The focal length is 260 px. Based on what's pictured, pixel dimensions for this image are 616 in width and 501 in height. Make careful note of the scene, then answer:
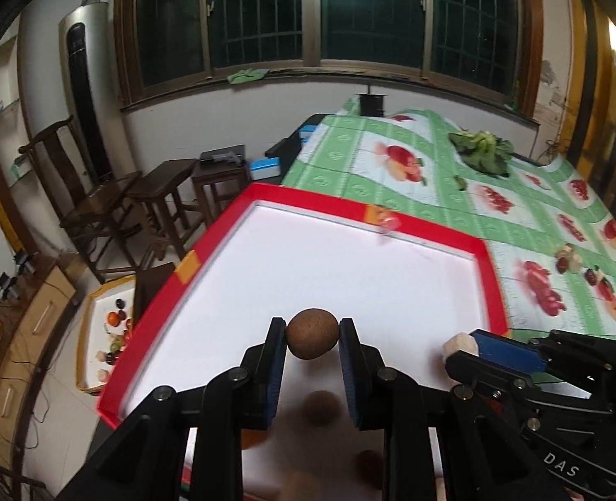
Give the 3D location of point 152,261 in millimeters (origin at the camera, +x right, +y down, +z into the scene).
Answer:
(-893, 55, 1273)

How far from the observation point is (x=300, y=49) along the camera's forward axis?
114.3 cm

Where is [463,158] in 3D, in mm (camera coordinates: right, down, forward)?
(324, -195, 440)

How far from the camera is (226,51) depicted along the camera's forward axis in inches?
46.24

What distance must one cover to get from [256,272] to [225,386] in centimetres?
14.3

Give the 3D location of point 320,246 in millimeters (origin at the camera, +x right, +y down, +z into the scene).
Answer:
(11, -4, 236)

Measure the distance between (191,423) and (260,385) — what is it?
28 millimetres

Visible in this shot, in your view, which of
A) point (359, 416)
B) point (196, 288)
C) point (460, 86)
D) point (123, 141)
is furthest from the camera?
point (123, 141)

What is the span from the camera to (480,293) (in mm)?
199

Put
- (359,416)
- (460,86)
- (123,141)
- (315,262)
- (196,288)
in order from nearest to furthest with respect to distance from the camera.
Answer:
(359,416) < (196,288) < (315,262) < (460,86) < (123,141)

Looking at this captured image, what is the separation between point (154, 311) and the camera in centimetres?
15.4

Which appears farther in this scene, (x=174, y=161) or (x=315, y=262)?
(x=174, y=161)

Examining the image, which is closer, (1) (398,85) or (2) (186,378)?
(2) (186,378)

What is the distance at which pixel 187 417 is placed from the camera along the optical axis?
63 mm

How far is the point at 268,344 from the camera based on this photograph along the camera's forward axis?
0.325 ft

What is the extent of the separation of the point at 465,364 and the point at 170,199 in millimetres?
1617

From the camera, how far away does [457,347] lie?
0.123 metres

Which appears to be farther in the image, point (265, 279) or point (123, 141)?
point (123, 141)

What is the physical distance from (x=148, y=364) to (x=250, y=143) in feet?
4.744

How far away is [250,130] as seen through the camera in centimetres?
133.3

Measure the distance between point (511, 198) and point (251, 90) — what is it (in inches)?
51.83

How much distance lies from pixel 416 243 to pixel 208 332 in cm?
21.0

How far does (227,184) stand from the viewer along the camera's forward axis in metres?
1.440
